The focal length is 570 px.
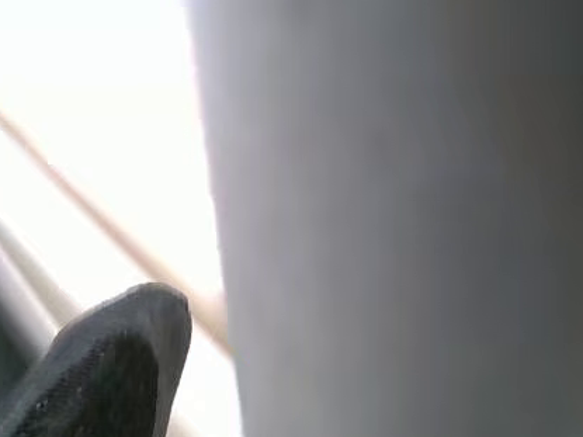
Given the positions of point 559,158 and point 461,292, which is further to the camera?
point 559,158

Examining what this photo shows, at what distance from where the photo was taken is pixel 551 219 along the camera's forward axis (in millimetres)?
71

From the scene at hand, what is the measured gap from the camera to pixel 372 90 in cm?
4.3

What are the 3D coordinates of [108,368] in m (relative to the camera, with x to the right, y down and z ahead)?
(-0.021, 0.018, 0.068)

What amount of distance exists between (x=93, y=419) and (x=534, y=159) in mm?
60

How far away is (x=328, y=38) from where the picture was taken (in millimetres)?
48

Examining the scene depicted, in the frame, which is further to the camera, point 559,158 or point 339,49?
point 559,158

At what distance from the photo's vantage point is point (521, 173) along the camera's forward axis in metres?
0.07

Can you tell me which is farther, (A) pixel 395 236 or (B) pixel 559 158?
(B) pixel 559 158

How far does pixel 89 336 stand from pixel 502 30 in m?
0.06

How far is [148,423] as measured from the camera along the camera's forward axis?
7.9 cm

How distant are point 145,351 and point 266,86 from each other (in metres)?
0.04

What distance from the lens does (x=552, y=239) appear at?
0.232ft

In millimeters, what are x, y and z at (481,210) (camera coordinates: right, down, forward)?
(13, -1, 38)

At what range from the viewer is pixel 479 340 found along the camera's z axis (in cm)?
4.1

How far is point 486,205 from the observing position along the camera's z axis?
0.04 meters

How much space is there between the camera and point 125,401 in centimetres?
7.1

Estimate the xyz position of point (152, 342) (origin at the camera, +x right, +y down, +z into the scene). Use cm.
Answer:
(-1.9, 1.7, 7.9)
